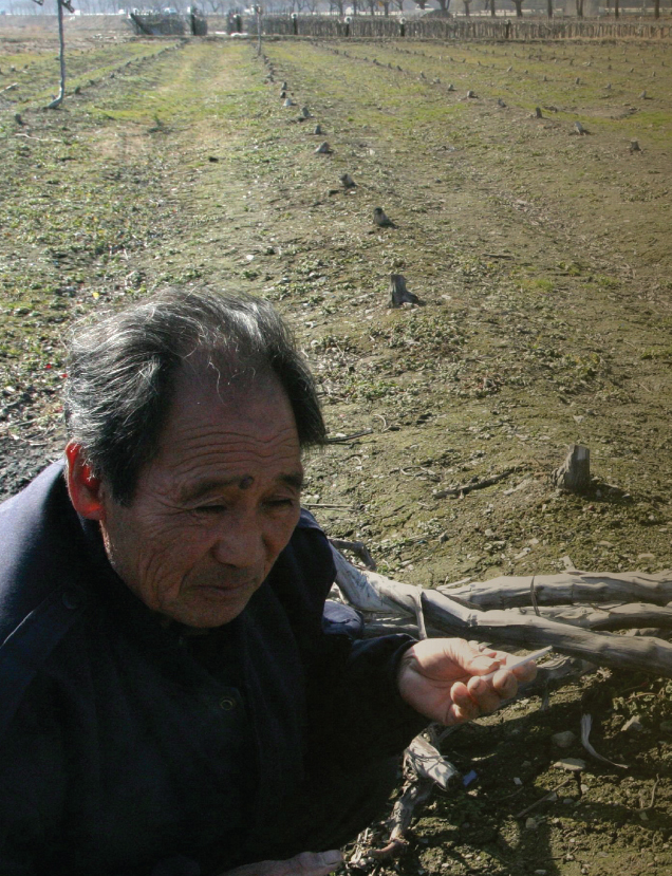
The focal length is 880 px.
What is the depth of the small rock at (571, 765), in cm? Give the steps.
Opposite edges: (553, 764), (585, 765)
Physical size ~ 9.3 cm
Size in the image = sqrt((585 - 553)**2 + (765 - 764)**2) = 32 px
Depth = focal length * physical size / size in the image = 880 * 9.3 / 32 = 255.8 cm
